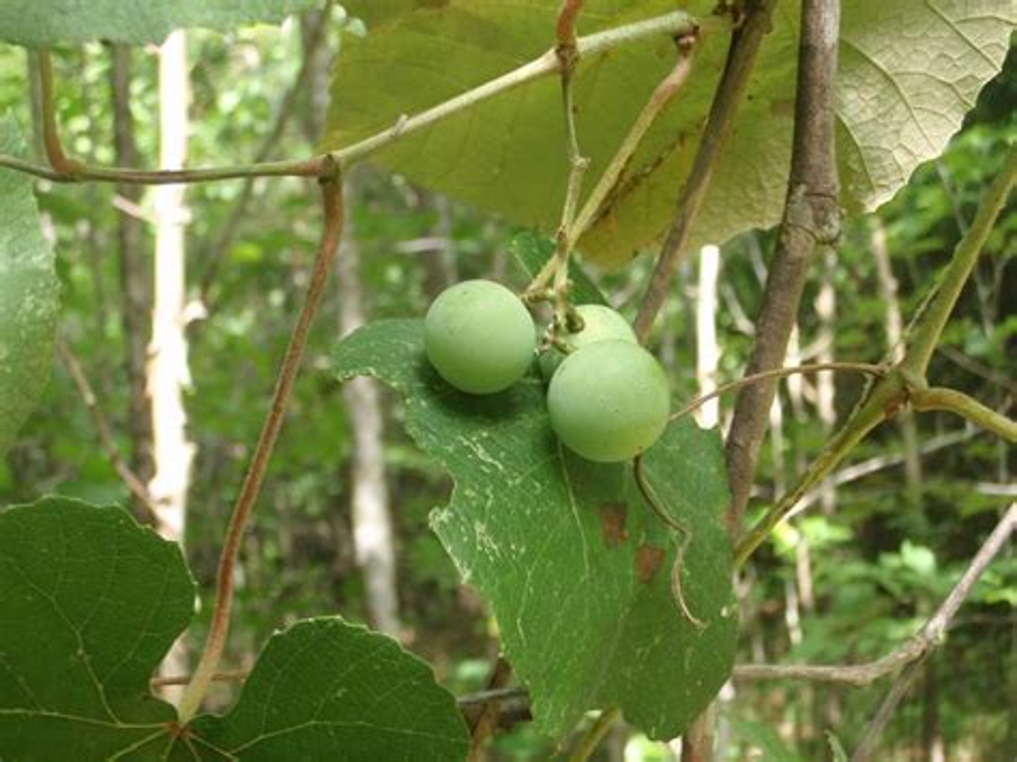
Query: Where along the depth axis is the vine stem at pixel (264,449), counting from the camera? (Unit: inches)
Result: Looks like 10 inches.
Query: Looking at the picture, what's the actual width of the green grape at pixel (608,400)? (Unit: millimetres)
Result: The green grape at pixel (608,400): about 17 millimetres.
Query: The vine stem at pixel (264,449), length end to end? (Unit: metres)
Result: Estimated 0.08 metres.
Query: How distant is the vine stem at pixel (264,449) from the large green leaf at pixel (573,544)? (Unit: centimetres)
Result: Somewhere around 5 centimetres.
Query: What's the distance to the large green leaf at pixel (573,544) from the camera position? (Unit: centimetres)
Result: It's about 26 centimetres away.
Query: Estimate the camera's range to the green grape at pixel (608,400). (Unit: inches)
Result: 10 inches from the camera.
